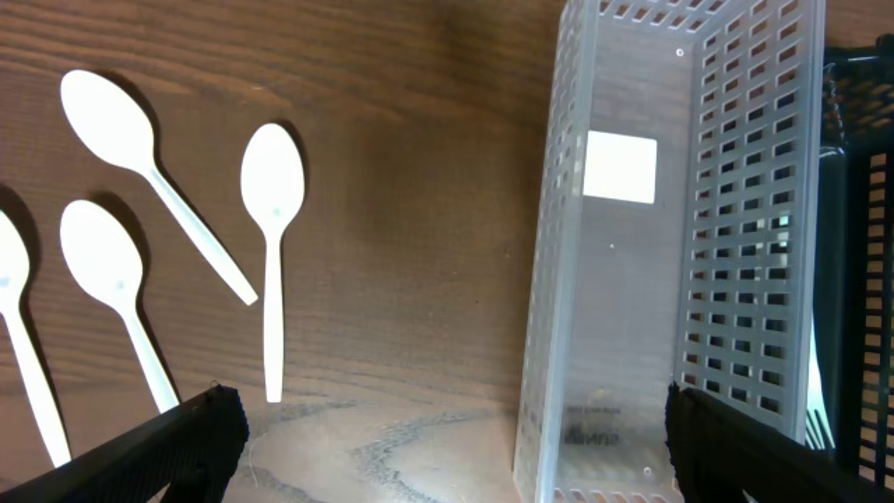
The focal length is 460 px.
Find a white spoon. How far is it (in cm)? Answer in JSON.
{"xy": [271, 161], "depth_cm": 28.4}
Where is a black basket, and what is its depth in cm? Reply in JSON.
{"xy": [855, 218], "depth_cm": 30.8}
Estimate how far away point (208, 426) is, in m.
0.084
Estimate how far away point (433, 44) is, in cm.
30.5
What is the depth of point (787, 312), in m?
0.228
